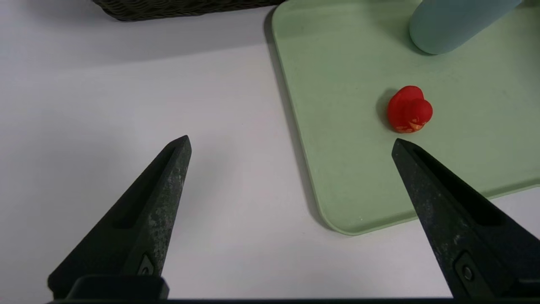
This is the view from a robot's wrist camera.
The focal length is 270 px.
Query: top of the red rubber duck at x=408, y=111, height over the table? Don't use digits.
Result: Four centimetres
